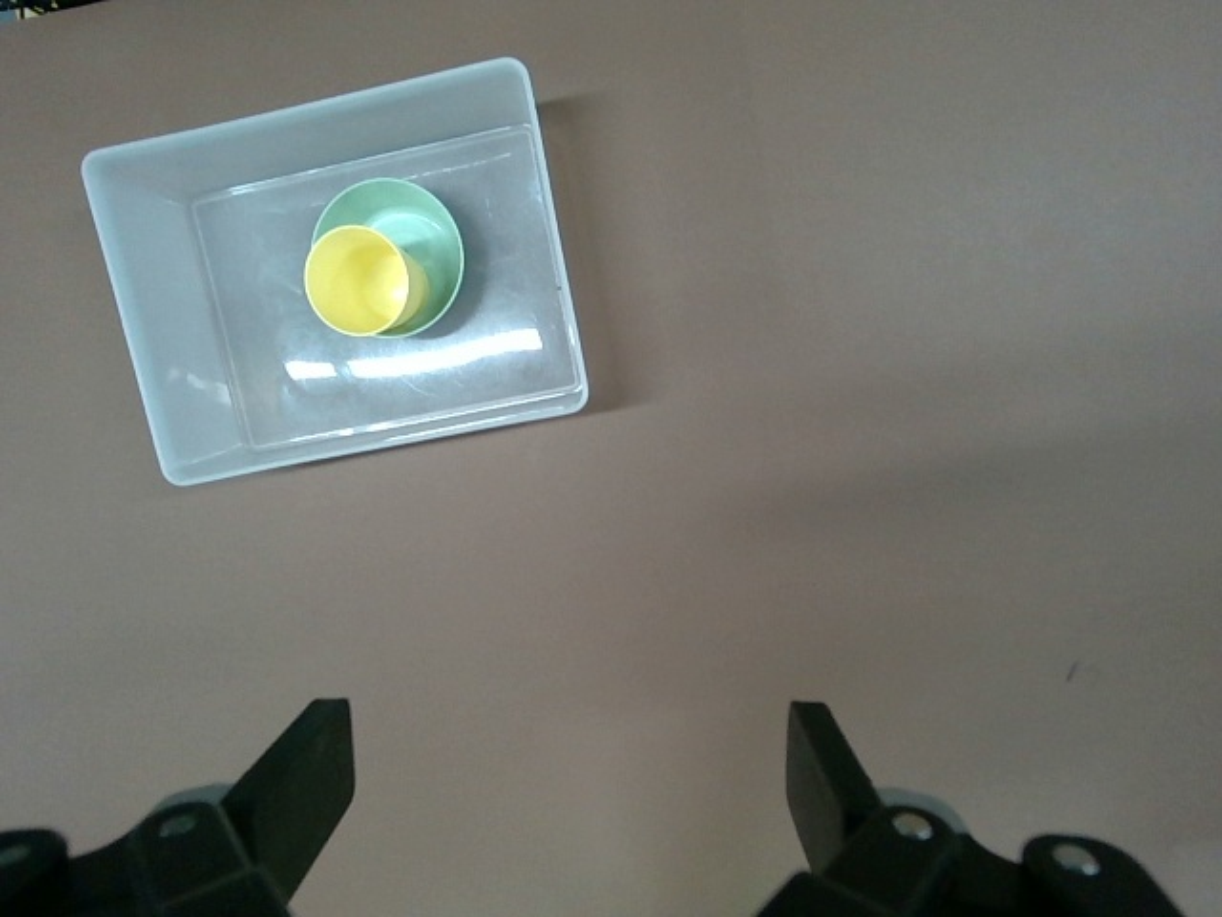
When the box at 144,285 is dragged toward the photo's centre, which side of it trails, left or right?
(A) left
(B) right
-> (A) left
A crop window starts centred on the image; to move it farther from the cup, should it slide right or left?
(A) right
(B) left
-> (A) right
